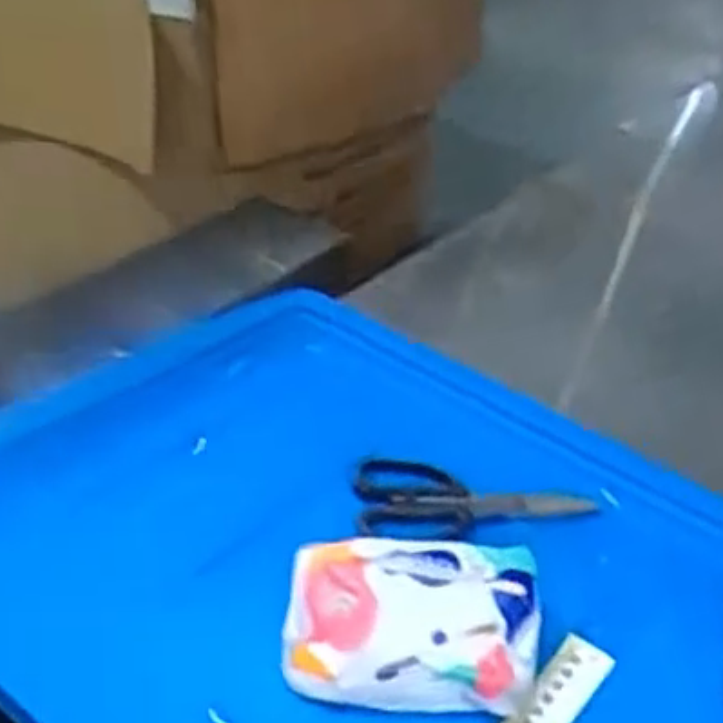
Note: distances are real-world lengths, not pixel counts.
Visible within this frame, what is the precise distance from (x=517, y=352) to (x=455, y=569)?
0.82 meters

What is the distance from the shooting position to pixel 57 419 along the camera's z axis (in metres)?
0.80

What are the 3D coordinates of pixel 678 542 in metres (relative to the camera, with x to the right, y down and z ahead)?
(0.214, 0.122, 0.734)

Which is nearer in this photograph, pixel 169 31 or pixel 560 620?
pixel 560 620

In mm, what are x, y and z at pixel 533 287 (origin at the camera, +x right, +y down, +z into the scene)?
(225, -97, 1423)

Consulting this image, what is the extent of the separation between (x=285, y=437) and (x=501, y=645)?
262 mm

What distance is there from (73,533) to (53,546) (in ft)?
0.05

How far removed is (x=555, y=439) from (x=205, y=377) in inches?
10.58

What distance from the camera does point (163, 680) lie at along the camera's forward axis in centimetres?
75.0

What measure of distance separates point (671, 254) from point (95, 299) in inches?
27.90

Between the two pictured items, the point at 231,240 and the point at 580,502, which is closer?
the point at 580,502

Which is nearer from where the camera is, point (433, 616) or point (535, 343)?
point (433, 616)

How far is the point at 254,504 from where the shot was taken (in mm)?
786

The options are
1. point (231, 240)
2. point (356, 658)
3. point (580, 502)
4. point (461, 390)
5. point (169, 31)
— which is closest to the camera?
point (356, 658)

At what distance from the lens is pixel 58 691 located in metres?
0.74

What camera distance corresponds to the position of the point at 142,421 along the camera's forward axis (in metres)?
0.80

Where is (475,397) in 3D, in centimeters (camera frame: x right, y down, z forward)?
(9.2, 2.9, 87.5)

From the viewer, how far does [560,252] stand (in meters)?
1.41

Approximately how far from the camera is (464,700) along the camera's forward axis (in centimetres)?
60.6

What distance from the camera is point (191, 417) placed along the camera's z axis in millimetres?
809

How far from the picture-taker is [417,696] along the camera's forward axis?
605mm

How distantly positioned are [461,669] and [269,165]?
0.94m

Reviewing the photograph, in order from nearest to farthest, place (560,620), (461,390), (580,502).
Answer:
1. (560,620)
2. (580,502)
3. (461,390)
